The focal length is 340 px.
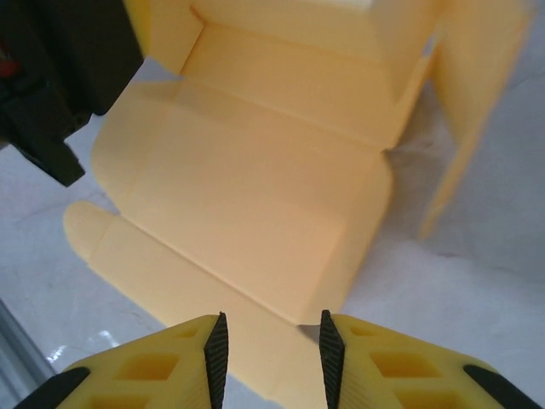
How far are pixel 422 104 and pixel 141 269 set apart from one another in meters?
0.203

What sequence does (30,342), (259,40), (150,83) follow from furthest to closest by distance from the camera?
(30,342), (150,83), (259,40)

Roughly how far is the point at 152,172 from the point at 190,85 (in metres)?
0.068

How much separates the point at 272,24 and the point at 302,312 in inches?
6.60

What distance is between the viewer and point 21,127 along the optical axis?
11.4 cm

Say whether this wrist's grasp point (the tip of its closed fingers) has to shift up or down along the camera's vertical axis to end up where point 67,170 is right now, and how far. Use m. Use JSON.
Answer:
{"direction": "up", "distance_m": 0.049}

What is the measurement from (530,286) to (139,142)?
0.820 feet

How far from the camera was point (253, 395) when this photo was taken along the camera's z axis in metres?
0.194

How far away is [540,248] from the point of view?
141mm

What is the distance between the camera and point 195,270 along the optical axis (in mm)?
217

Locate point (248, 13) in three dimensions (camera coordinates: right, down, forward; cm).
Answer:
(-1.2, -11.5, 19.9)

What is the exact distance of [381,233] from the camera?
170 millimetres

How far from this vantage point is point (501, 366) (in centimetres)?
14.4

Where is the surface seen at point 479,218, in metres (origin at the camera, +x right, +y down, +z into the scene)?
(0.096, 0.006, 0.152)

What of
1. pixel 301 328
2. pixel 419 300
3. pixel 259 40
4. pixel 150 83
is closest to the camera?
pixel 419 300

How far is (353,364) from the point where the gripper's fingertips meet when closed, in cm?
3.4

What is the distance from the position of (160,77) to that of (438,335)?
24.2cm

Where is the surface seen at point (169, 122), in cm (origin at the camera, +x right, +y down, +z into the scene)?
(-7.1, -6.0, 24.0)

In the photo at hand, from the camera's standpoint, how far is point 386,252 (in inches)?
6.64

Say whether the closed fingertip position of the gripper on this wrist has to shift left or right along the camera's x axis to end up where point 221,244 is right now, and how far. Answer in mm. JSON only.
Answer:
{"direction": "left", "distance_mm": 31}

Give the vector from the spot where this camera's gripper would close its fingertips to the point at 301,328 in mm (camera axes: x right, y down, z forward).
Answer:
(17, 33, 91)

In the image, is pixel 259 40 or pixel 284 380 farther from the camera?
pixel 259 40

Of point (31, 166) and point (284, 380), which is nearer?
point (284, 380)

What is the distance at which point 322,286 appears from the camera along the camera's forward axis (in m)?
0.181

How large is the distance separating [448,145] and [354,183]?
1.88 inches

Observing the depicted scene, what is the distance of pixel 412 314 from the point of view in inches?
6.33
